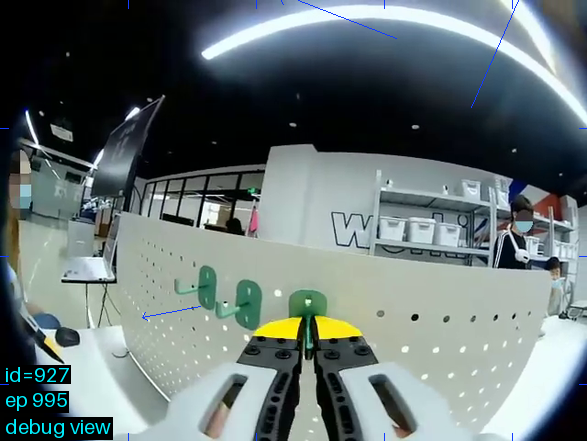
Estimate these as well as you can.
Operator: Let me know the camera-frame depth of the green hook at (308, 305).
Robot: 11.5cm.
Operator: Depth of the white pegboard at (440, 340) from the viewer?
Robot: 9.7cm.
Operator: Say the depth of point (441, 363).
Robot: 9.2cm.
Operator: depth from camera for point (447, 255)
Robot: 205.6cm.
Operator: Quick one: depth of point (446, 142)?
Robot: 192.8cm.
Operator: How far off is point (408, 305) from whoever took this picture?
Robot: 11.1cm.
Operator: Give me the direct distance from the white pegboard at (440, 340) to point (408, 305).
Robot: 4.3cm.
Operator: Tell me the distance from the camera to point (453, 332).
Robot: 9.5cm.
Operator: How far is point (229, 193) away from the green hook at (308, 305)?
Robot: 419.7cm.
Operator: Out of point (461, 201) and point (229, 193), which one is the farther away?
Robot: Point (229, 193).
